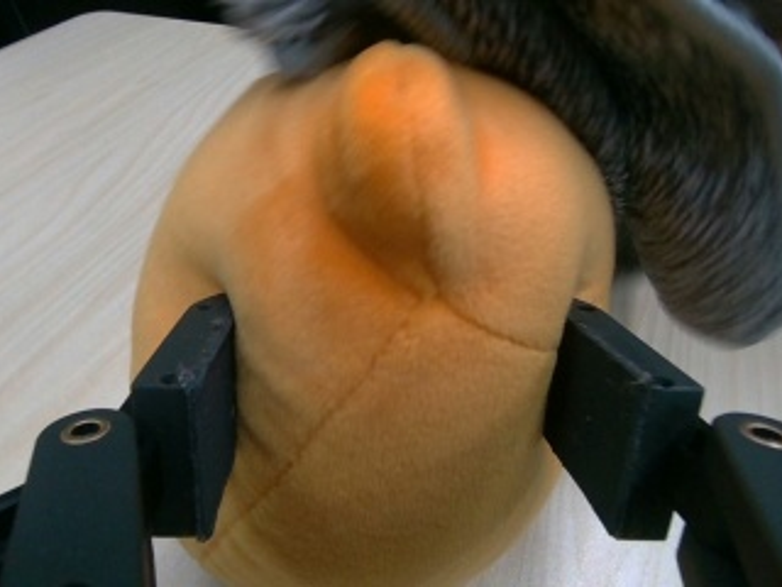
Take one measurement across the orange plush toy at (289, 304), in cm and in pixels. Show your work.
Actual span ≈ 7.9 cm
Endpoints: (148, 263), (549, 382)
Apparent span = √((549 - 148)² + (382 - 263)²) = 418 px
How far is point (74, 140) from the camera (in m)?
0.346
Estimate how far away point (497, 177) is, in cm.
8.9
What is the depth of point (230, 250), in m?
0.085
